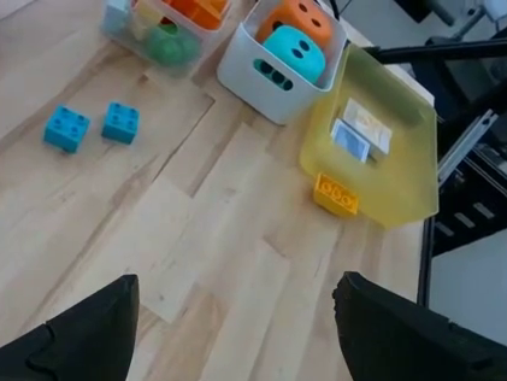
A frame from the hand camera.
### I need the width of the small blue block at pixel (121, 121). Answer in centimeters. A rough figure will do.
Approx. 3 cm

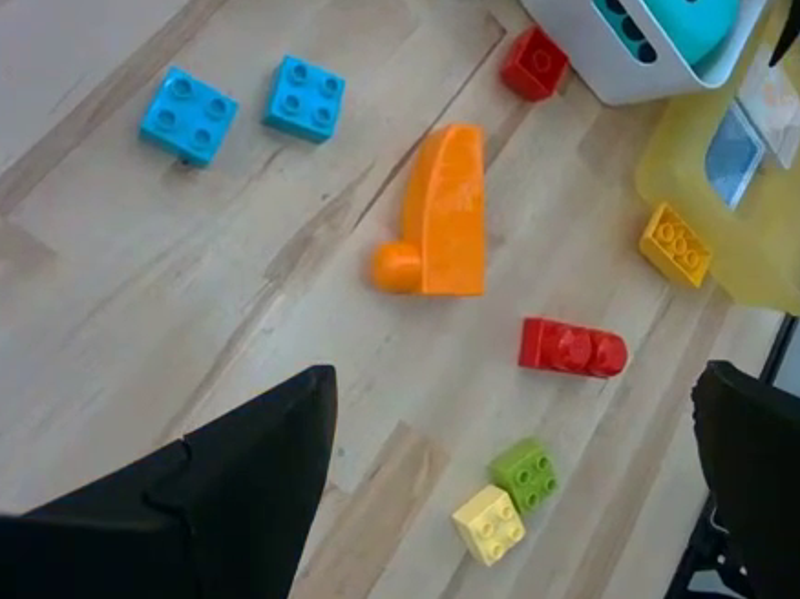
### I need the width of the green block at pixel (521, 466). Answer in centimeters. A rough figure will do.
Approx. 3 cm

